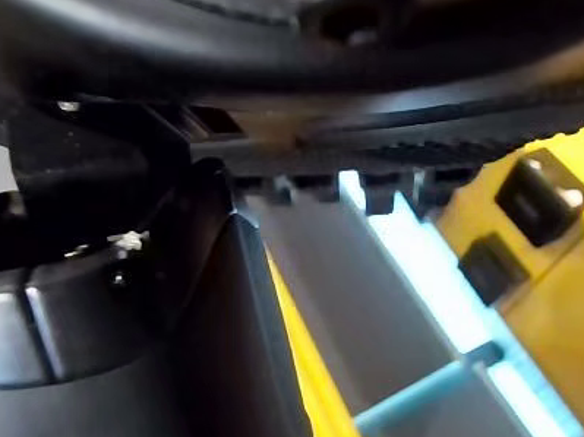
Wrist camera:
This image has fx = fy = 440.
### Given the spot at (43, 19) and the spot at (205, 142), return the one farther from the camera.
spot at (205, 142)

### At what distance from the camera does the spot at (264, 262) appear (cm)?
7.7

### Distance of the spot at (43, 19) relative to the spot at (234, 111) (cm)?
2.4

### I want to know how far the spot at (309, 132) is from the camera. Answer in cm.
7.0

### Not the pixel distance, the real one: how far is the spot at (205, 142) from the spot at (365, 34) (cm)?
3.3

